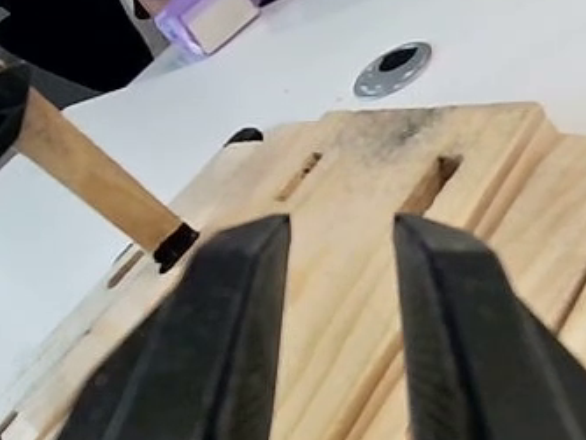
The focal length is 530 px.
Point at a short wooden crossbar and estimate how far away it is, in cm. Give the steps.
Location: (92, 169)
Endpoints: (82, 200), (115, 161)
Size in the image = √((115 - 82)² + (200 - 161)²) = 51 px
True size ≈ 2.4 cm
Distance from the camera = focal length · true size / size in the image = 530 · 2.4 / 51 = 24.9 cm
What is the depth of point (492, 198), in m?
0.190
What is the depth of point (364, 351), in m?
0.165
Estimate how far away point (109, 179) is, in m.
0.252
